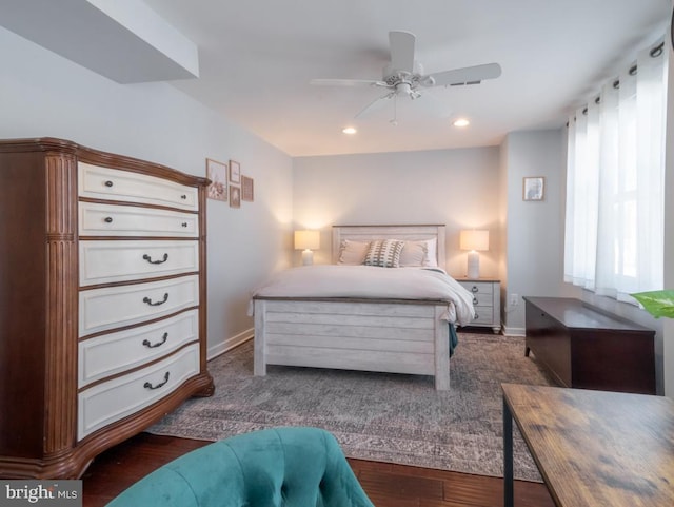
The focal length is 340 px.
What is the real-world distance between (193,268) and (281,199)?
106 inches

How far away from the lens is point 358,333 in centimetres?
264

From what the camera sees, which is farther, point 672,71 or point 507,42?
point 507,42

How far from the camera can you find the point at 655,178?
2.00 metres

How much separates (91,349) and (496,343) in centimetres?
355

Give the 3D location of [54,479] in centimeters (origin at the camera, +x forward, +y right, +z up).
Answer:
(140, -116, -92)

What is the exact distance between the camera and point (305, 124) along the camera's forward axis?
3.65m

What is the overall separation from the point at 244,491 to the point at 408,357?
2151 millimetres

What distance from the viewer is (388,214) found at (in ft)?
15.8

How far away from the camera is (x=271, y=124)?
3.65m

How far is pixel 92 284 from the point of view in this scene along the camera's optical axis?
61.2 inches

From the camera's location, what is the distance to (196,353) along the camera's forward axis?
2270 mm

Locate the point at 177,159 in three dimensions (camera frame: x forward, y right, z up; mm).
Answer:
(2826, -1319, 775)

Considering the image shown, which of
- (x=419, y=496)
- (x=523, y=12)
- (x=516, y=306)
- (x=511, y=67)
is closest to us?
(x=419, y=496)

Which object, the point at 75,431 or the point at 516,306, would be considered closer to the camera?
the point at 75,431

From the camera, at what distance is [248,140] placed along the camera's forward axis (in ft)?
12.7

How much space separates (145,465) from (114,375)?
48 centimetres

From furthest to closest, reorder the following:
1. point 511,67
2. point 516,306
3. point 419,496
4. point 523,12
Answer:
point 516,306 → point 511,67 → point 523,12 → point 419,496

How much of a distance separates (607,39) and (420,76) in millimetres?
1141

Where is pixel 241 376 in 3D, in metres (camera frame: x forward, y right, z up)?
(2.77, -0.77, -1.00)

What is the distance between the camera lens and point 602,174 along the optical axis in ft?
8.38

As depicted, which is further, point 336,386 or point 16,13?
point 336,386

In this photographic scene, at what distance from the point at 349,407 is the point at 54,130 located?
239 cm
